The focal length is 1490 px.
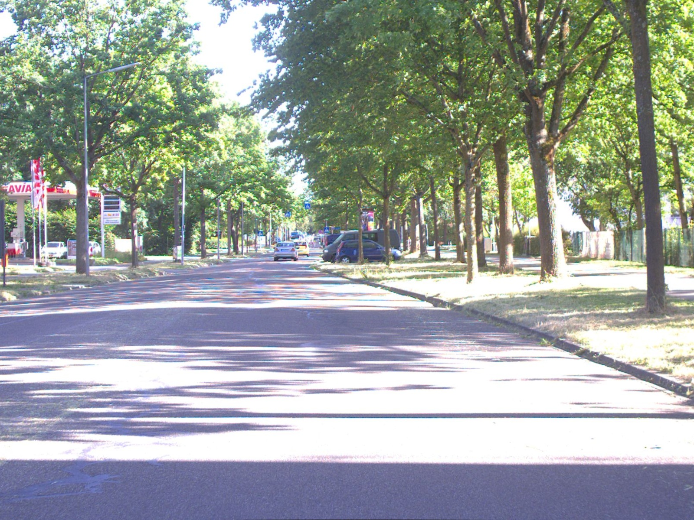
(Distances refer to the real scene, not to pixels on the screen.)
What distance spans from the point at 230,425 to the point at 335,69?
104 feet

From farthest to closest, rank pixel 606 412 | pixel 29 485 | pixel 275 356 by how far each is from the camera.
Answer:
1. pixel 275 356
2. pixel 606 412
3. pixel 29 485

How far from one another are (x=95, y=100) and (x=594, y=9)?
3085 centimetres

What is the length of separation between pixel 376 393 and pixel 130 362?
452cm

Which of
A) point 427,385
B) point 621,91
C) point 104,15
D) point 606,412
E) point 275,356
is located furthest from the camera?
point 104,15

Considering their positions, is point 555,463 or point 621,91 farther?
point 621,91

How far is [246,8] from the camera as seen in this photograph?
34500 mm

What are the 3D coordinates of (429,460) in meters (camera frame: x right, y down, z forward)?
(0.56, 1.36, 10.16)

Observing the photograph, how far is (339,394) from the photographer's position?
46.9 ft

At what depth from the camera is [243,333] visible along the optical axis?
76.1 ft

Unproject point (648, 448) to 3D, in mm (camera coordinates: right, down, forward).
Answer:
(2163, 1342, 10664)

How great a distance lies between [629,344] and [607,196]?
5309cm

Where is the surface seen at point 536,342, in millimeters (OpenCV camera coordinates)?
(2740, 1184, 21511)

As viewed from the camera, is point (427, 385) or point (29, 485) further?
point (427, 385)

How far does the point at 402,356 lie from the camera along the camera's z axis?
18.8 m

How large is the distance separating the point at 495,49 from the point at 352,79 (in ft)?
13.1

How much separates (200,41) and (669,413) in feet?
175

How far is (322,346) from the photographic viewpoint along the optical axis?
66.9 feet

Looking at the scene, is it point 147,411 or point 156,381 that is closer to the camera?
point 147,411

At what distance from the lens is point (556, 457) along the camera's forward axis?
10.2m

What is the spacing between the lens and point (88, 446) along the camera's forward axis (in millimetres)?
10718

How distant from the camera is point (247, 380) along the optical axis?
1571 cm

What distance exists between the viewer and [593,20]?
37.8 meters
